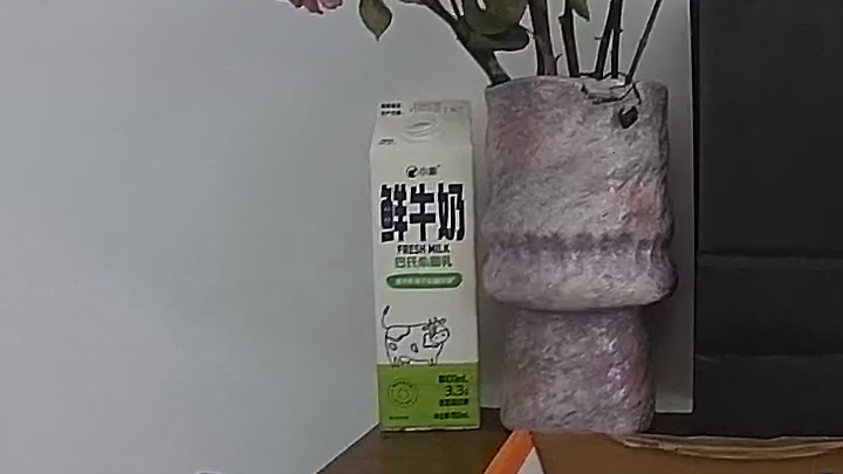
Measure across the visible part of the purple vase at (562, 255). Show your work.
Real span ≈ 12.5 cm
Endpoints: (481, 255), (669, 255)
Span in the image = 669 − 481 = 188 px
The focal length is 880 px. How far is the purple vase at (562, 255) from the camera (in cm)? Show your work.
Depth = focal length × real span / span in the image = 880 × 12.5 / 188 = 58.5 cm
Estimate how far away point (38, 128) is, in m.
0.780
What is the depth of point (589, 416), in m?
0.584
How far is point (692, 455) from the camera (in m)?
0.361
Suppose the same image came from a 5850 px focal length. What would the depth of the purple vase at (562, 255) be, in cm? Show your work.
Depth = focal length × real span / span in the image = 5850 × 12.5 / 188 = 389.0 cm
